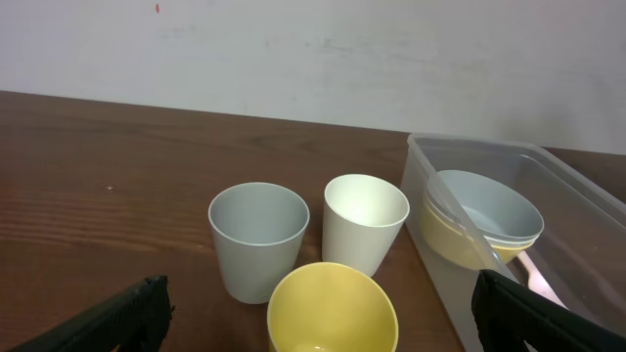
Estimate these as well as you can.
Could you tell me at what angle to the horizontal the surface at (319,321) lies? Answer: ~80 degrees
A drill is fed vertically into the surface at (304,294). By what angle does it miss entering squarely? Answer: ~80 degrees
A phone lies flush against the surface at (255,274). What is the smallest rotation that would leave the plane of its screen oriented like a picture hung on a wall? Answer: ~7 degrees
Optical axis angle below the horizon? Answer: ~33 degrees
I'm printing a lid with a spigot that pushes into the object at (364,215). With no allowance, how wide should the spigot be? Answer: ~7.2 centimeters
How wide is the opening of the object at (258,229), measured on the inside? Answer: ~7.0 centimeters
